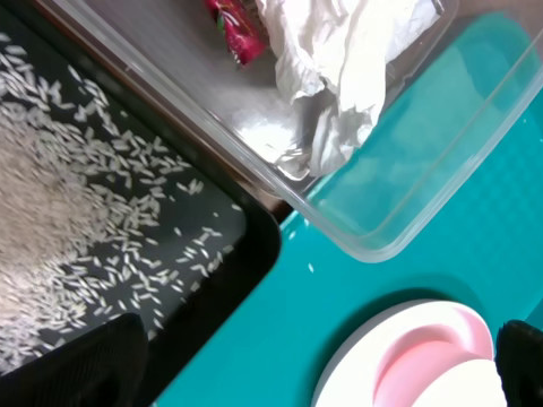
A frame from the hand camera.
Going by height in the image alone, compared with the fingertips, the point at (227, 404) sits lower.
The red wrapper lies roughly 14.4 centimetres from the fingertips.
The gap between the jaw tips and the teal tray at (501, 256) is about 30.1 centimetres.
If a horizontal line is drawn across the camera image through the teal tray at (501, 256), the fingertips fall below it.
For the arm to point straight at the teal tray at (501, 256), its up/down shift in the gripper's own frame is 12.3 centimetres down.
